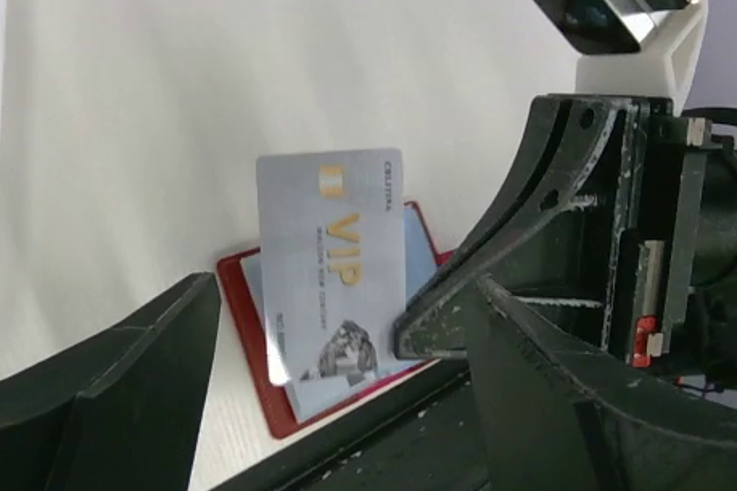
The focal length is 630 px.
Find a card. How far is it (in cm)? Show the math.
Location: (330, 208)
Opposite edges: (328, 153), (339, 375)
Apparent span = √((339 − 328)² + (375 − 153)²) = 222 px
Actual span ≈ 8.3 cm
Distance from the camera = focal length × actual span / apparent span = 630 × 8.3 / 222 = 23.6 cm
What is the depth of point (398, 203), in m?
0.229
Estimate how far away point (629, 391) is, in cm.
8.1
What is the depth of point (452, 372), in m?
0.420
